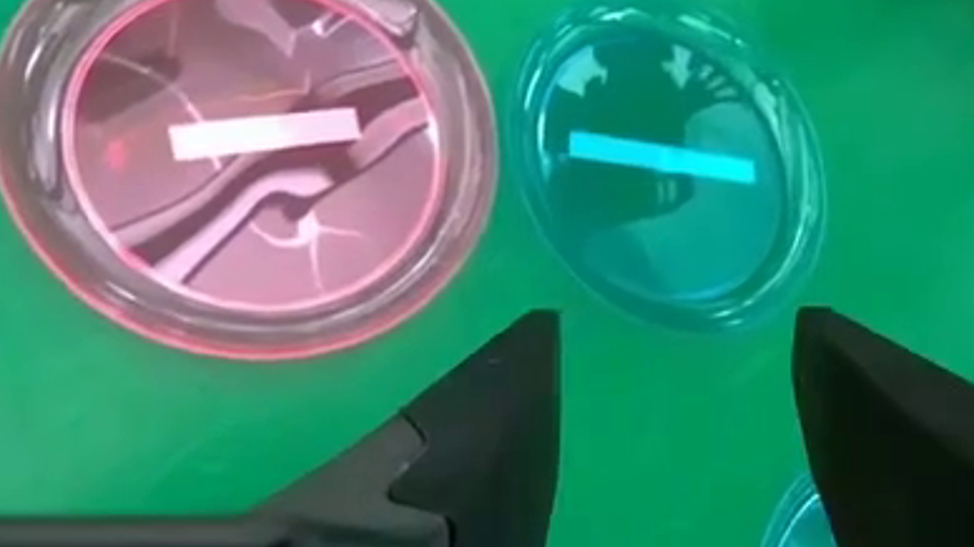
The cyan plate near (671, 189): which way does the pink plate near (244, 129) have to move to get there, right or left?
Right.
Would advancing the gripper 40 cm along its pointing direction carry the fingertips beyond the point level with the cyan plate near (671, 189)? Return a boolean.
True
